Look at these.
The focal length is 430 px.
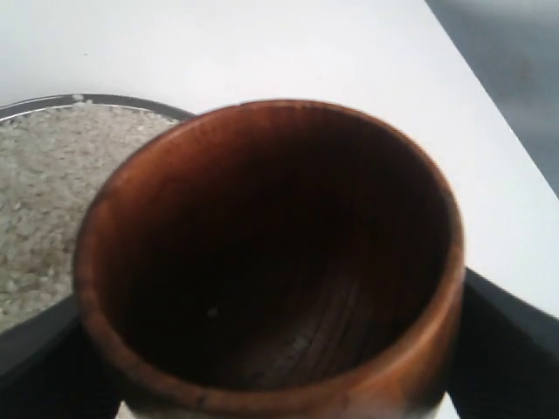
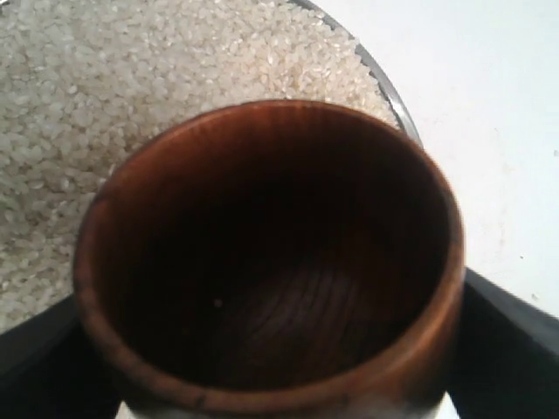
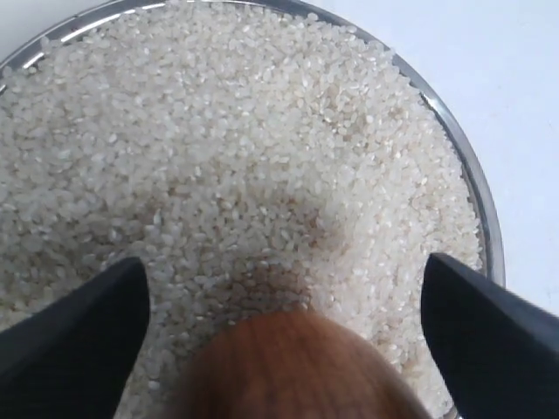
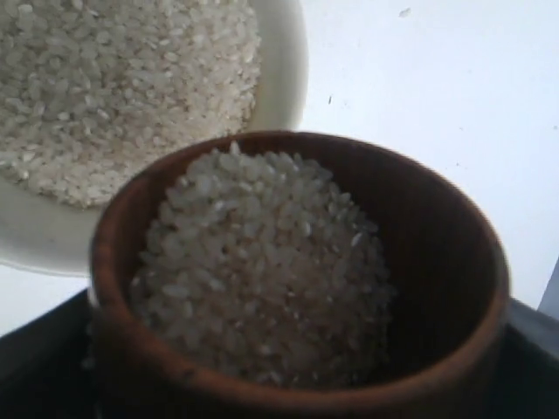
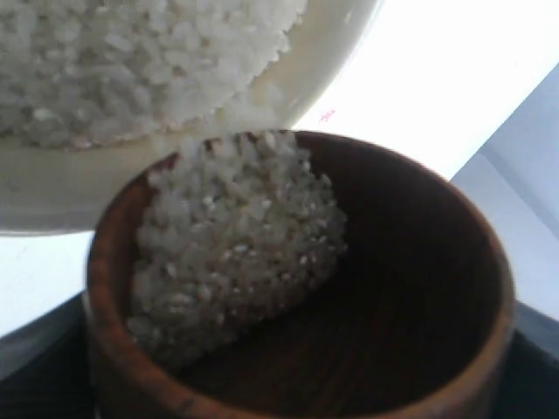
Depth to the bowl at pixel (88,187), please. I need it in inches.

~4.6 inches.

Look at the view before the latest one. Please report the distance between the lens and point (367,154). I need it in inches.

~4.3 inches.

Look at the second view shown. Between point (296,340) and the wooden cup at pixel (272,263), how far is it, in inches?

~0.9 inches.

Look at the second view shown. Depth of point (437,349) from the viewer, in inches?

~2.8 inches.

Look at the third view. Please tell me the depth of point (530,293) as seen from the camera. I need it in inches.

~9.0 inches.

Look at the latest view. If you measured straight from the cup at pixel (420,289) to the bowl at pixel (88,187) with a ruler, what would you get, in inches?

~3.6 inches.

